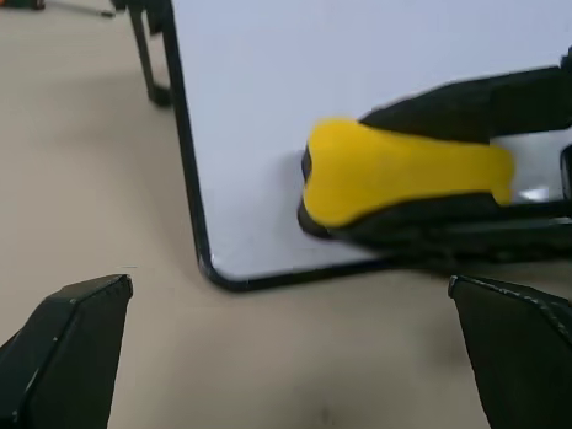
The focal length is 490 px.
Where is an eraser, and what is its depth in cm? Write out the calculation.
Position in the image: (400, 173)
Opposite edges: (310, 171), (510, 190)
Size in the image = √((510 - 310)² + (190 - 171)²) = 201 px
Real size ≈ 6.3 cm
Distance from the camera = focal length × real size / size in the image = 490 × 6.3 / 201 = 15.4 cm
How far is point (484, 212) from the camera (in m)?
0.135
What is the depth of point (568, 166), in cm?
14.4
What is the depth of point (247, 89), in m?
0.177
